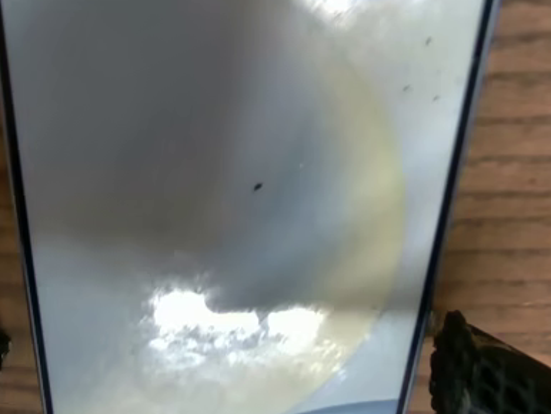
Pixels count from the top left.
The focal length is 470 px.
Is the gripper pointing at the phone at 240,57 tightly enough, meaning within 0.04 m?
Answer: no
